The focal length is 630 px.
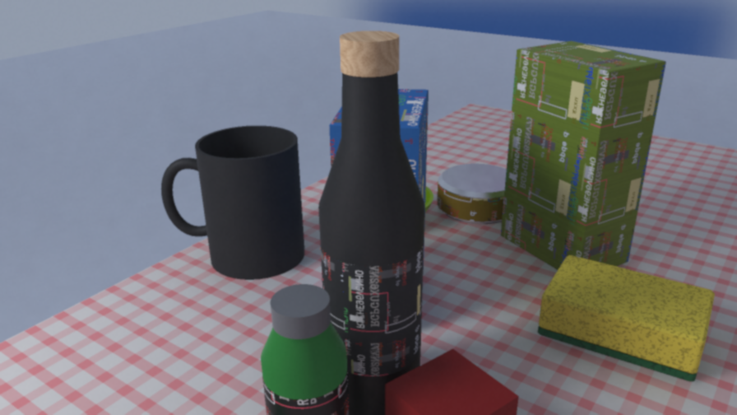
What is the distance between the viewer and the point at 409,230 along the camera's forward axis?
339 millimetres

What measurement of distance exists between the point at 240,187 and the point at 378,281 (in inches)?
8.04

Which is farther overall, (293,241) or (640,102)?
(293,241)

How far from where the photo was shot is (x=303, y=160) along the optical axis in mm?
2630

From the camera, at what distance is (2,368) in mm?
444

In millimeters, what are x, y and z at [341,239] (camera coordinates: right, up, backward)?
(-14, -17, -338)

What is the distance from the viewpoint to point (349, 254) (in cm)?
34.0

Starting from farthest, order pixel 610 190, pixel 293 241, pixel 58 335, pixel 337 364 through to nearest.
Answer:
pixel 293 241
pixel 610 190
pixel 58 335
pixel 337 364

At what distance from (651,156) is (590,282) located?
39.8cm

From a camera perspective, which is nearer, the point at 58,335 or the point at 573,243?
the point at 58,335

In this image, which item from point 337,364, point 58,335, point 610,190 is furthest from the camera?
point 610,190

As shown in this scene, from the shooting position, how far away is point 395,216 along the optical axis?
33.2cm

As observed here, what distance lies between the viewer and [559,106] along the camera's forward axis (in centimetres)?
50.7

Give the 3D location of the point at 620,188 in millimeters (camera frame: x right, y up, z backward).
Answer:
(206, 16, -517)

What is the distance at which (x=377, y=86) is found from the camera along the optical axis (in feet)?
1.030

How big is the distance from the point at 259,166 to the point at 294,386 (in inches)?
9.03

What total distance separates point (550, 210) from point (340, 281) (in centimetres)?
26.0

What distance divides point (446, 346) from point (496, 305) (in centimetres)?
6.9

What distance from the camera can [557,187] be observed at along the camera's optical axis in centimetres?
53.0

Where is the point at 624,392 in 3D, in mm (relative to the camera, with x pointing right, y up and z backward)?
(168, -121, -415)

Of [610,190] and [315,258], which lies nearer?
[610,190]

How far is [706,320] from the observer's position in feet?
1.396

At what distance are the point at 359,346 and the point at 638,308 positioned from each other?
0.207m
